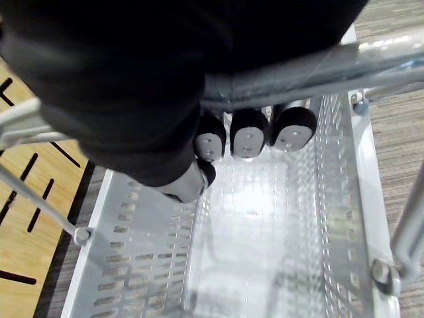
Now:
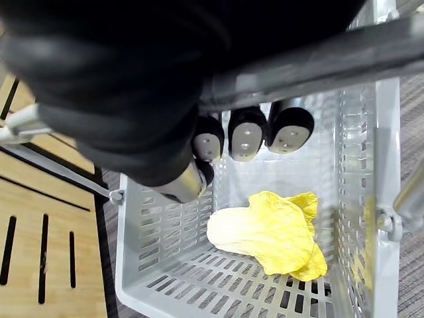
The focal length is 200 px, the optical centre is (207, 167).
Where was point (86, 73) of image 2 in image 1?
on the gripper
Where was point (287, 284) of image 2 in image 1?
out of view
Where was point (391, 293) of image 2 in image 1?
out of view
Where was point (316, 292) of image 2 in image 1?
out of view
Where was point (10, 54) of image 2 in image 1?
on the gripper
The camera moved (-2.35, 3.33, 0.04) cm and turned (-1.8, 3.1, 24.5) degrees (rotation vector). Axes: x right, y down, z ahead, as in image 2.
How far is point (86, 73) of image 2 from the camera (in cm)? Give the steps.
Same point in image 1: it moves with the camera, so can't triangulate
Estimated depth ~ 4.3 cm
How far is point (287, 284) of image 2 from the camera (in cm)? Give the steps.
Same point in image 1: out of view, so can't triangulate
Estimated depth ~ 26.4 cm
